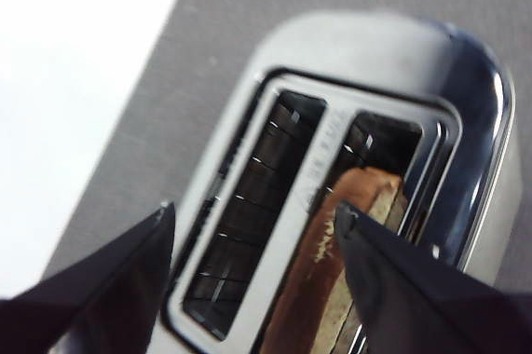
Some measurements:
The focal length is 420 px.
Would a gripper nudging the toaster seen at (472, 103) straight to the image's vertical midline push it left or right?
Left.
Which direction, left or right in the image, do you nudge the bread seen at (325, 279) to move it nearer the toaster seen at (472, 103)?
Right.
